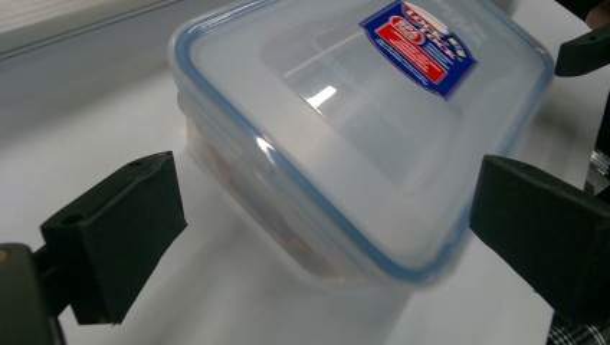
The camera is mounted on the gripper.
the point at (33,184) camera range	13 centimeters
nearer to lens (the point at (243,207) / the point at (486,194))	the point at (486,194)
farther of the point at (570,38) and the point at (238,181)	the point at (570,38)
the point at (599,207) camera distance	6 centimeters
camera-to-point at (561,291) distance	7 centimeters
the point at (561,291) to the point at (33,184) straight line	19 centimeters
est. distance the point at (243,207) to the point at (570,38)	47 centimeters
